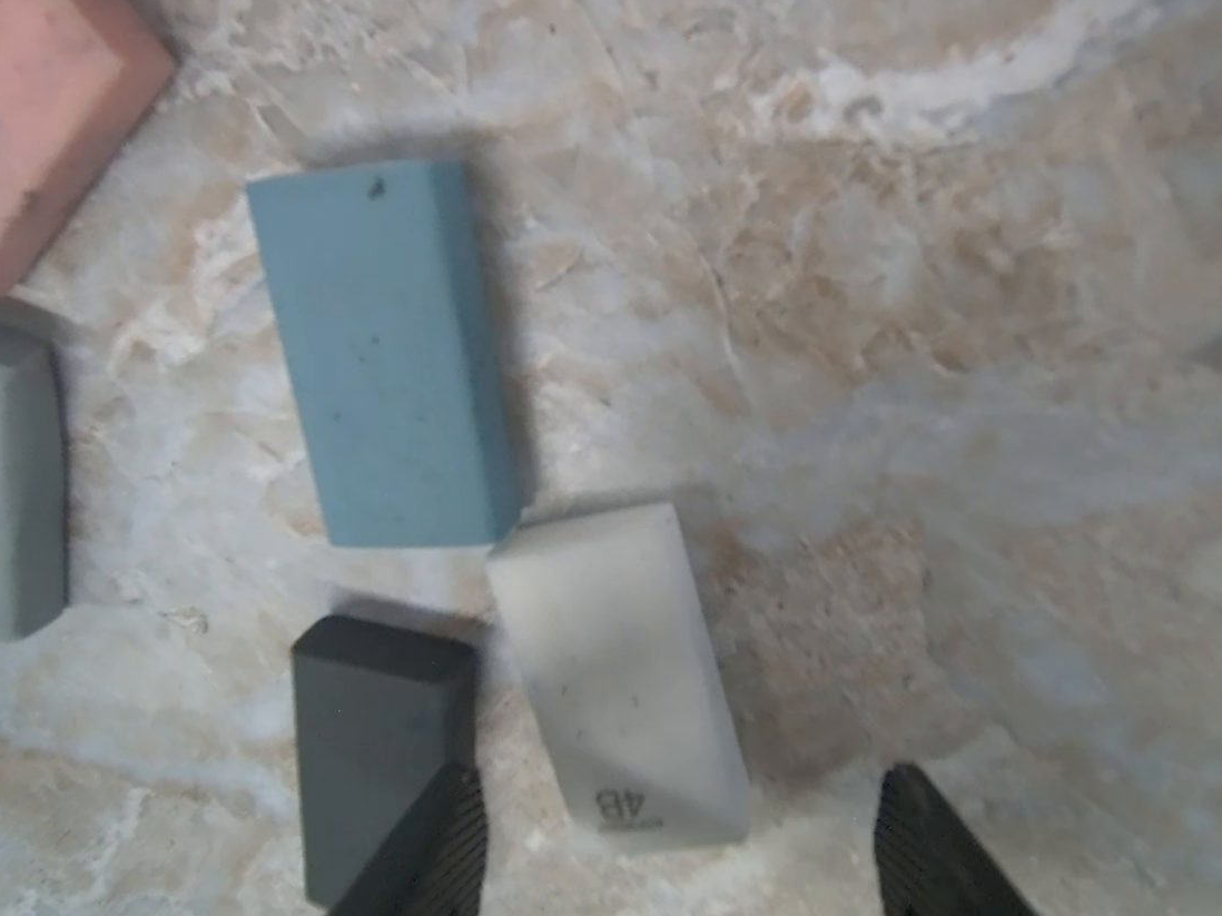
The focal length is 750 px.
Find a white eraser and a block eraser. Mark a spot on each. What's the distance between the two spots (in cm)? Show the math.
White eraser: at (590, 582), depth ≈ 9.5 cm
Block eraser: at (367, 234), depth ≈ 8.6 cm
Difference in the image plane ≈ 4.6 cm
Depth difference = 9.5 - 8.6 = 0.9 cm
Straight-line distance = √(difference in the image plane² + depth difference²) = √(4.6² + 0.9²) = 4.7 cm
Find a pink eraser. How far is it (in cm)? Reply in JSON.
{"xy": [11, 81], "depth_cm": 8.9}
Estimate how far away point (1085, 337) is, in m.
0.084
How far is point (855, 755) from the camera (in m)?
0.104
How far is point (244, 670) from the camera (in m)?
0.121
